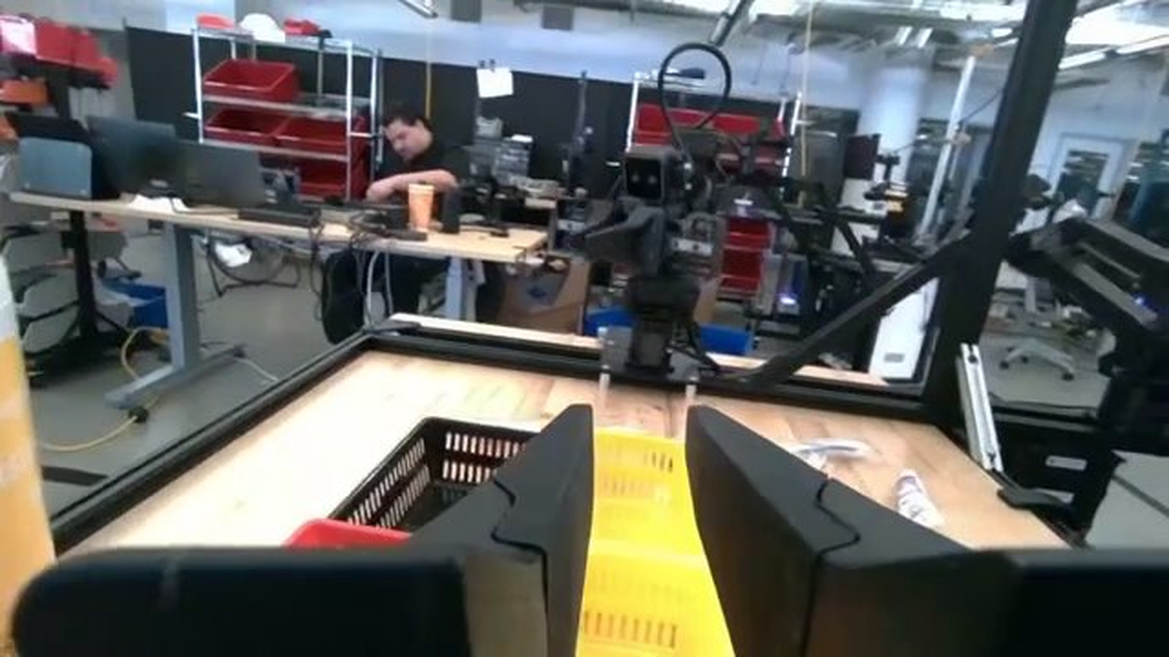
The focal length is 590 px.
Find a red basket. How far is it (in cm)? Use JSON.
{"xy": [258, 81], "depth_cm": 493.7}
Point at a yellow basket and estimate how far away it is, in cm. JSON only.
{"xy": [651, 612], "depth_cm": 33.2}
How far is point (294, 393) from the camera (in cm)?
61.0
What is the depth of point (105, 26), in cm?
481.3
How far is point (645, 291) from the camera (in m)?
0.71
